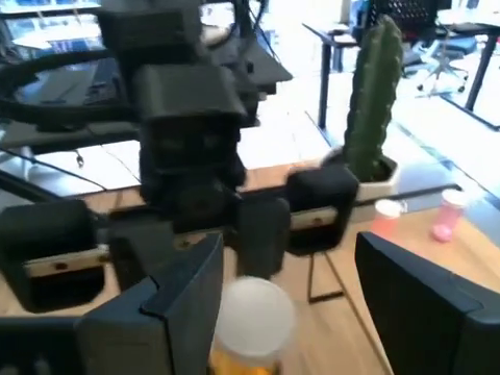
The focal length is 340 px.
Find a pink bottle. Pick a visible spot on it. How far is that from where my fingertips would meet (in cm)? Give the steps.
Where the fingertips would meet: at (295, 244), depth ≈ 10.9 cm
Pink bottle: at (454, 197), depth ≈ 37.7 cm
Ahead = object depth - fingertip depth = 37.7 - 10.9 = 26.8 cm
Right of the fingertips ≈ 20.4 cm
Down from the fingertips ≈ -0.7 cm
Straight-line distance = sqrt(ahead^2 + right^2 + down^2) = sqrt(26.8^2 + 20.4^2 + (-0.7)^2) = 33.7 cm
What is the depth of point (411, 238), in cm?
40.8
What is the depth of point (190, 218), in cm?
17.5
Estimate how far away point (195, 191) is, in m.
0.17
